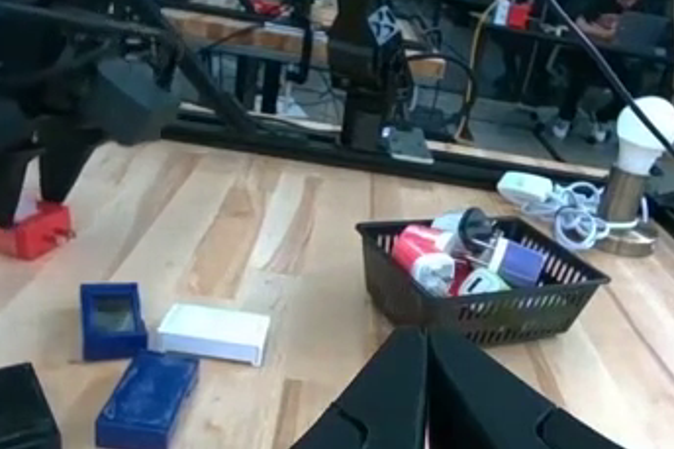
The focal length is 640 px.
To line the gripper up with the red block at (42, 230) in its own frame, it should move 25cm to the left and 9cm down.
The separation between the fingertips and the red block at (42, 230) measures 42cm.
